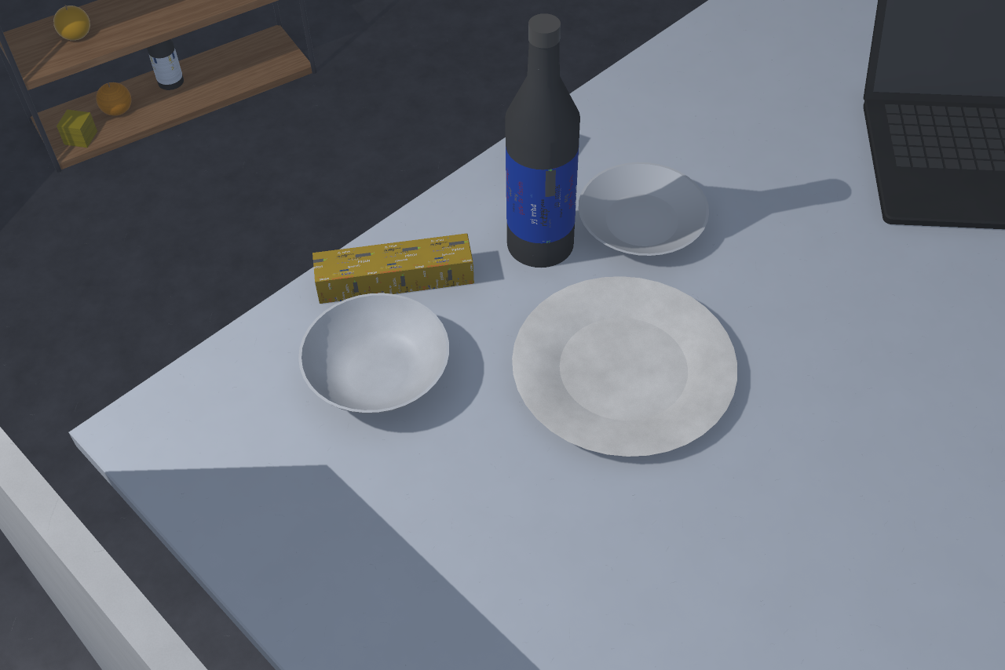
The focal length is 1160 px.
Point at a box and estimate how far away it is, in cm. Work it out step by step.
Location: (393, 267)
Opposite edges: (315, 278), (471, 258)
Span in pixels = sqrt((471 - 315)**2 + (278 - 258)**2) = 157 px
Actual span ~ 16.9 cm
Distance from the camera = focal length * actual span / span in pixels = 1160 * 16.9 / 157 = 124.9 cm
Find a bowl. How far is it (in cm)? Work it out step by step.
Location: (374, 353)
Opposite edges: (299, 353), (448, 353)
Span in pixels = 448 - 299 = 149 px
Actual span ~ 15.2 cm
Distance from the camera = focal length * actual span / span in pixels = 1160 * 15.2 / 149 = 118.3 cm
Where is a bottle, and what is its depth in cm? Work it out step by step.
Location: (542, 154)
Opposite edges: (506, 140), (579, 140)
Span in pixels = 579 - 506 = 73 px
Actual span ~ 7.4 cm
Distance from the camera = focal length * actual span / span in pixels = 1160 * 7.4 / 73 = 117.6 cm
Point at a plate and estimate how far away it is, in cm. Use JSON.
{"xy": [643, 209], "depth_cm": 134.9}
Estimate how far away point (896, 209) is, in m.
1.33
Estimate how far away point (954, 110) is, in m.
1.43
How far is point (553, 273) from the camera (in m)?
1.29
